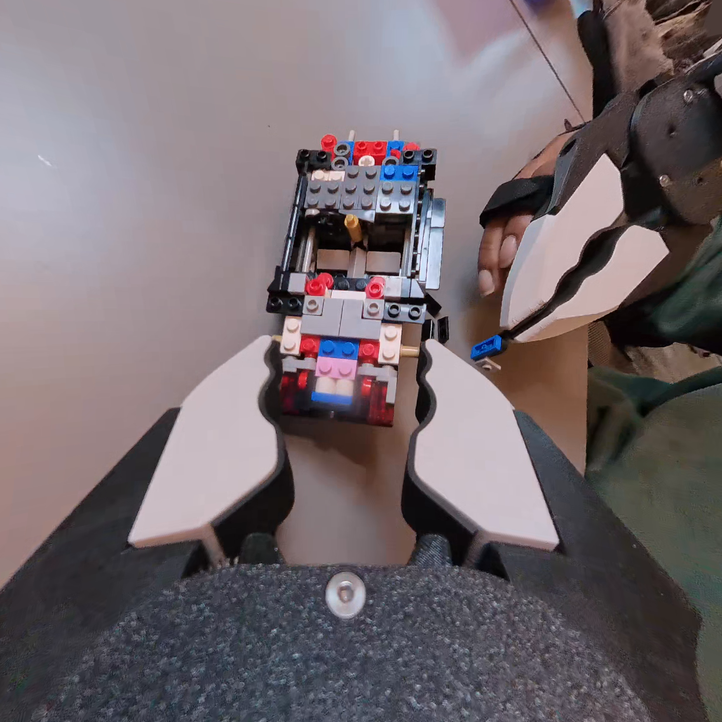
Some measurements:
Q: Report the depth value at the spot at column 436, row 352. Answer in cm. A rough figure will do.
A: 12 cm
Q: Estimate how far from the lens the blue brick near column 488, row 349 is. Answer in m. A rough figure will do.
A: 0.17 m
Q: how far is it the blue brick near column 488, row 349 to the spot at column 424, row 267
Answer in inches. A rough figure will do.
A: 2 in
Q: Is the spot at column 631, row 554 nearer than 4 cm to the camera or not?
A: No
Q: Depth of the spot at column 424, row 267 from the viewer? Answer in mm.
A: 148 mm
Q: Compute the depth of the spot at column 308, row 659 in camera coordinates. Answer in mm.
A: 42 mm
